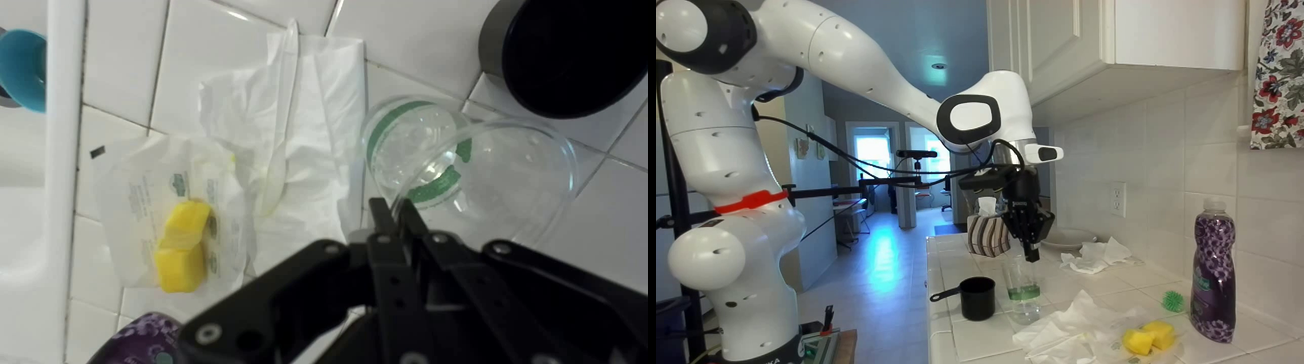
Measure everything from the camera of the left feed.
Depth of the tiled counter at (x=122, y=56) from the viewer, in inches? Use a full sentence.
The tiled counter at (x=122, y=56) has a depth from the camera of 11.2 in.
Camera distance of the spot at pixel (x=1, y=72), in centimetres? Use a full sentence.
The depth of the spot at pixel (x=1, y=72) is 43.2 cm.
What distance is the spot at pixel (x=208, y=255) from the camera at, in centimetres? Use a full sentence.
In this image, the depth of the spot at pixel (x=208, y=255) is roughly 34.4 cm.
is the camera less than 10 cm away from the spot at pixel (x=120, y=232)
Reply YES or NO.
NO
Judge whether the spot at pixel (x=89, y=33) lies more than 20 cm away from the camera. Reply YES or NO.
YES
